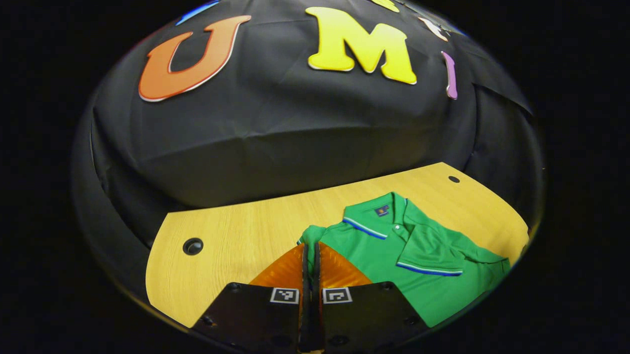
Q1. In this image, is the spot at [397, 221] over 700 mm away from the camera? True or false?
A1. false

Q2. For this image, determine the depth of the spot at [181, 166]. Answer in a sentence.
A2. The camera's distance to the spot at [181, 166] comes out to 283 mm.

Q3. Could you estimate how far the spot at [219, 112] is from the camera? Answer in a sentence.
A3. As far as I can tell, the spot at [219, 112] is 268 mm from the camera.

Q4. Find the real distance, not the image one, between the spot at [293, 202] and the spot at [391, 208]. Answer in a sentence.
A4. The 3D distance between the spot at [293, 202] and the spot at [391, 208] comes to 240 mm.

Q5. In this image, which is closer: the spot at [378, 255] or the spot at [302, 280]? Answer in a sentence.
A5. Of the spot at [378, 255] and the spot at [302, 280], the lower depth value goes to the spot at [302, 280].

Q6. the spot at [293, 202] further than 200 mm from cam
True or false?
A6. true

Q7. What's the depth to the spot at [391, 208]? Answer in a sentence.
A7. Measured from the camera, the spot at [391, 208] is 342 mm away.

